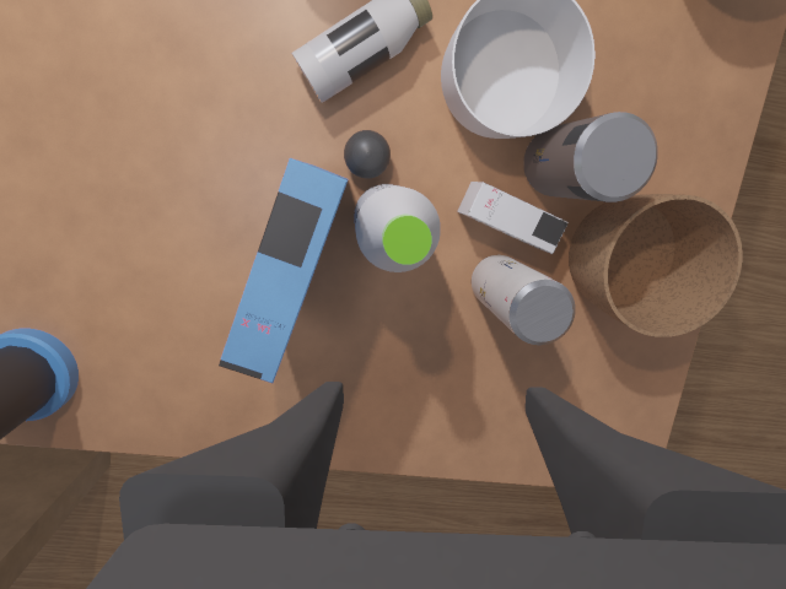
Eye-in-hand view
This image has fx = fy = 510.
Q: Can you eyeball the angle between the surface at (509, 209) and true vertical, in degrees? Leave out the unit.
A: 90
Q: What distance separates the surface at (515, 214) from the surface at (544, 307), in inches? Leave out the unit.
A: 4.3
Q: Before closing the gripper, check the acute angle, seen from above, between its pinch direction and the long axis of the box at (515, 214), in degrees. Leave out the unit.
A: 23
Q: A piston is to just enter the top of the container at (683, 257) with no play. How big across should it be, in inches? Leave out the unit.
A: 4.7
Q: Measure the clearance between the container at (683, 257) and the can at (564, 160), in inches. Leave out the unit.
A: 1.0
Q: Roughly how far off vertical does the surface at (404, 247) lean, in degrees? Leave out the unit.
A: 90
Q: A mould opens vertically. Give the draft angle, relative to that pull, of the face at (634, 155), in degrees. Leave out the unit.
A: 90
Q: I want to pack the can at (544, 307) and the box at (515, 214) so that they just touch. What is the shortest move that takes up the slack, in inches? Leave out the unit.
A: 0.8
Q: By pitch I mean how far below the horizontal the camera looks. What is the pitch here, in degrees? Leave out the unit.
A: 76
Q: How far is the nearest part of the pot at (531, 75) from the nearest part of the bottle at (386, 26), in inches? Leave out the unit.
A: 0.9
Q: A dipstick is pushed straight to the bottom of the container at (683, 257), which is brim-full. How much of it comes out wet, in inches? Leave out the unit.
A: 3.3
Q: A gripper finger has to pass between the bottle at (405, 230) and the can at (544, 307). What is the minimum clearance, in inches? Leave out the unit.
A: 2.9
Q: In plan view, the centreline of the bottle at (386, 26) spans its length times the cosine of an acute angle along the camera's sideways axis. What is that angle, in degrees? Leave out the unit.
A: 32
